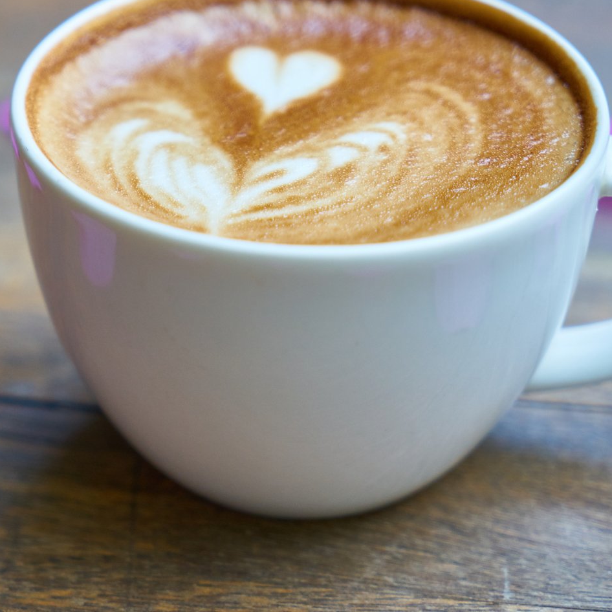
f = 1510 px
How far is the cup rim at x=299, y=249 from me, looking through this camera (mm)?

About 196 millimetres

